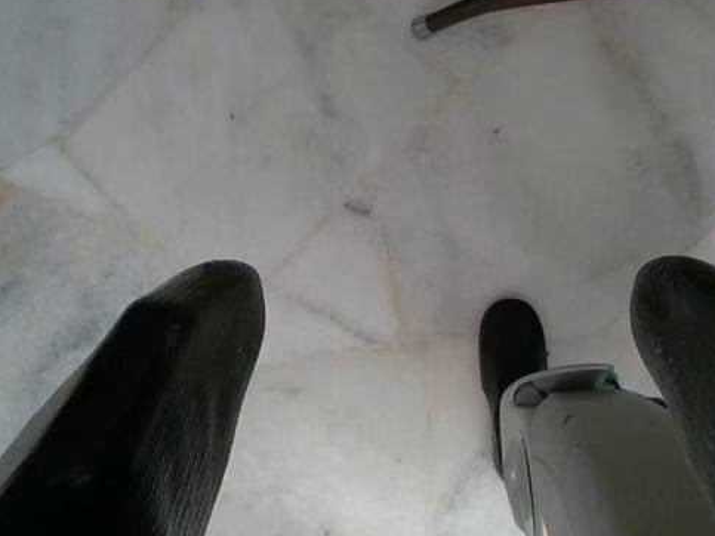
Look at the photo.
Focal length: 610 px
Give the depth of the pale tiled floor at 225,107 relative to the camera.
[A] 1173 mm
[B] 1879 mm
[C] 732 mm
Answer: [C]
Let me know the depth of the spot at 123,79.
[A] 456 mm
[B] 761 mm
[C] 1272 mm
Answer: [B]
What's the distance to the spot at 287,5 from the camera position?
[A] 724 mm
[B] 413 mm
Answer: [A]
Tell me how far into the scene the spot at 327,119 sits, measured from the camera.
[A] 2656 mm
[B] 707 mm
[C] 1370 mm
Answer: [B]
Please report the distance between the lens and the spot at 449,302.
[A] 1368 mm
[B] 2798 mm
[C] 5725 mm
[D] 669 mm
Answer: [D]
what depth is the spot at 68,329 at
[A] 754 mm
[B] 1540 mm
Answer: [A]
